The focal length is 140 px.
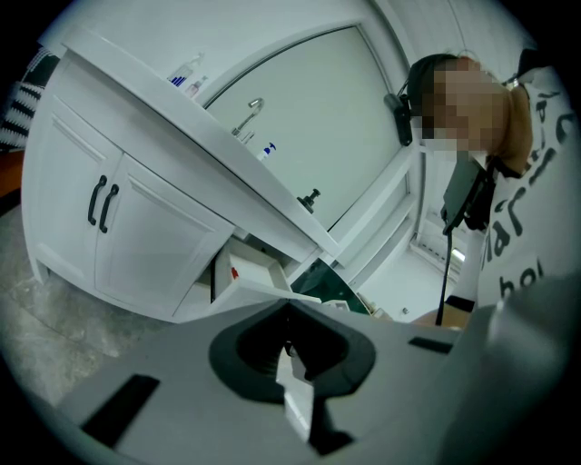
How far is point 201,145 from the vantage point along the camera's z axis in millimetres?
181

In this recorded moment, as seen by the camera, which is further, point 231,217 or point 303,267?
point 303,267

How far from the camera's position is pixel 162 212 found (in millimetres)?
222

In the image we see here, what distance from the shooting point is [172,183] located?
0.209 m

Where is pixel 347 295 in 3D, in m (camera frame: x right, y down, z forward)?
(0.365, 0.402, 0.780)

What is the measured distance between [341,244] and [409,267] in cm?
307.3

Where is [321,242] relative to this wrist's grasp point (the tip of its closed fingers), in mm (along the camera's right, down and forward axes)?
(98, -18, 327)

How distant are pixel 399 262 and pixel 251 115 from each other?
13.740 ft

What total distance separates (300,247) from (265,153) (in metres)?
0.457

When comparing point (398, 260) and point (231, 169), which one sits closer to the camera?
point (231, 169)

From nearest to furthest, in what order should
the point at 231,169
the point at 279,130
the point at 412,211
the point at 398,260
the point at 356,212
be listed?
the point at 231,169, the point at 279,130, the point at 356,212, the point at 412,211, the point at 398,260

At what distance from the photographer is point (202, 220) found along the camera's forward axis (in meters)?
0.273

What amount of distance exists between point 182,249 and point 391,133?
6.697ft

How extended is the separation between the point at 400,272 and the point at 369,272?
1.389 meters

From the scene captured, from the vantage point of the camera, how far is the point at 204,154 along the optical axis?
212 mm

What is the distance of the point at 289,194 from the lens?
0.296 m

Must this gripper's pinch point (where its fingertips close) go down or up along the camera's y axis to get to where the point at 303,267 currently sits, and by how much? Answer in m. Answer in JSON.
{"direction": "down", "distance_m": 0.085}

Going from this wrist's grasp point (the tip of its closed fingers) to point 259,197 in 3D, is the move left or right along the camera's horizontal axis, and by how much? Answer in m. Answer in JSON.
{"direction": "left", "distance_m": 0.077}

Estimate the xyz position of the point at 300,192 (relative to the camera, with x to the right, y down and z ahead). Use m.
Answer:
(0.095, -0.322, 1.078)

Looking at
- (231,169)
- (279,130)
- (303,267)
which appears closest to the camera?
(231,169)

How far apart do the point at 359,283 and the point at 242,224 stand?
2.841 m

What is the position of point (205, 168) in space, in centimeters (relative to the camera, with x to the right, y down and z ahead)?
(-16.0, -12.2, 22.6)

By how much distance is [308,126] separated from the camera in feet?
2.698

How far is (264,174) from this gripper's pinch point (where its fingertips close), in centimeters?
22.1

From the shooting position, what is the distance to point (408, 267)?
2846mm

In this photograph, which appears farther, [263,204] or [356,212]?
[356,212]

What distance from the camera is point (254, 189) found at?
25.8cm
